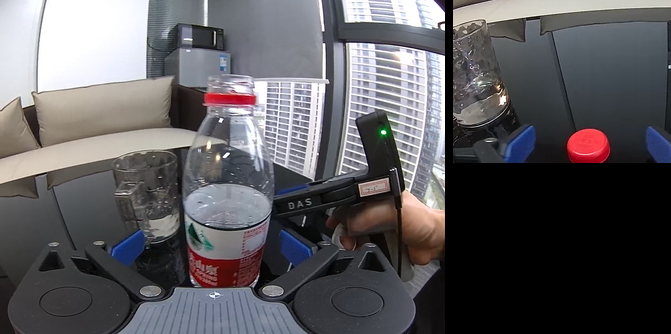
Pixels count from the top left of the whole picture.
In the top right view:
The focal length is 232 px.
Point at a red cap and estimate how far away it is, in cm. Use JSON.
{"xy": [588, 147], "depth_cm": 18.1}
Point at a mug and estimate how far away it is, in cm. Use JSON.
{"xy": [466, 77], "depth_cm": 20.4}
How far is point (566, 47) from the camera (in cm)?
40.0
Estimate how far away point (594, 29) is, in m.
0.464
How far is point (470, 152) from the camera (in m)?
0.080
